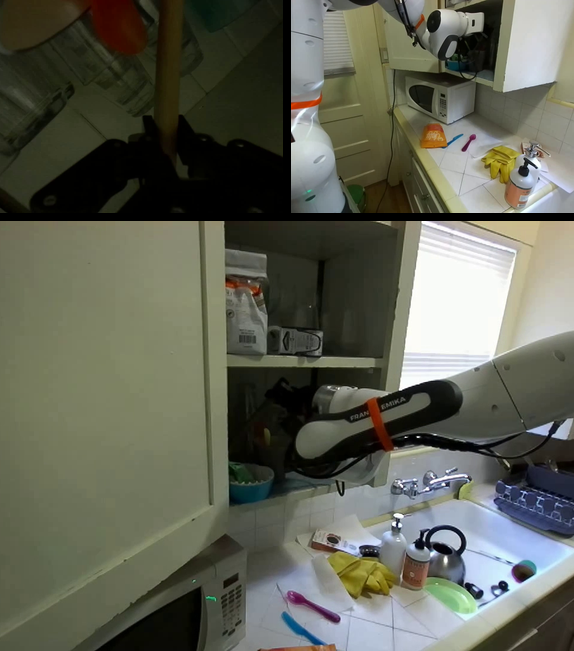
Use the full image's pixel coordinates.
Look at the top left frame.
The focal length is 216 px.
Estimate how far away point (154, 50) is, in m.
0.279
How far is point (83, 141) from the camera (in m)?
0.322
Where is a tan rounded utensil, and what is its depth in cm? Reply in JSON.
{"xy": [42, 23], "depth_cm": 10.5}
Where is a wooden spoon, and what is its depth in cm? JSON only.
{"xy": [169, 59], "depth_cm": 14.4}
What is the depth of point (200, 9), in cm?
27.0
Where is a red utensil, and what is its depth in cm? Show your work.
Pixel: (121, 26)
Edges: (94, 27), (144, 27)
Size in the image = 144 - 94 = 50 px
Actual size ≈ 3.1 cm
Distance from the camera = focal length · actual size / size in the image = 216 · 3.1 / 50 = 13.4 cm
